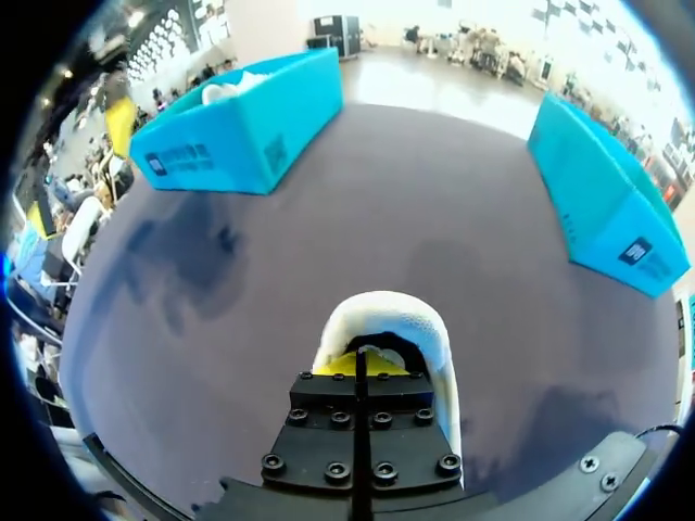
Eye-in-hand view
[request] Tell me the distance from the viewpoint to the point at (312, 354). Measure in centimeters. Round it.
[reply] approx. 18 centimeters
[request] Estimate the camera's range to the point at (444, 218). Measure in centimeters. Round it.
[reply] approx. 24 centimeters
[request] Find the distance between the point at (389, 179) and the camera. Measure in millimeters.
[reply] approx. 276 millimeters
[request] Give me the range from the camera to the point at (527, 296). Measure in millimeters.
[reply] approx. 194 millimeters
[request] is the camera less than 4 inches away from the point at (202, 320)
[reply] nope
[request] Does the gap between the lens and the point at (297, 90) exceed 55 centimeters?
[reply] nope
